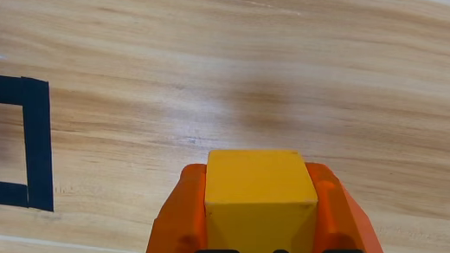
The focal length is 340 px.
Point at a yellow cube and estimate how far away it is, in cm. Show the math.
Position in the image: (260, 192)
Edges: (205, 204), (316, 204)
Size in pixels = 316 − 205 = 111 px
Physical size ≈ 3.8 cm
Distance from the camera = focal length × physical size ÷ size in pixels = 340 × 3.8 ÷ 111 = 11.6 cm
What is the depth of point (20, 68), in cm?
23.5
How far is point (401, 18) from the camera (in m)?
0.220
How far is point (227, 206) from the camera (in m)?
0.117
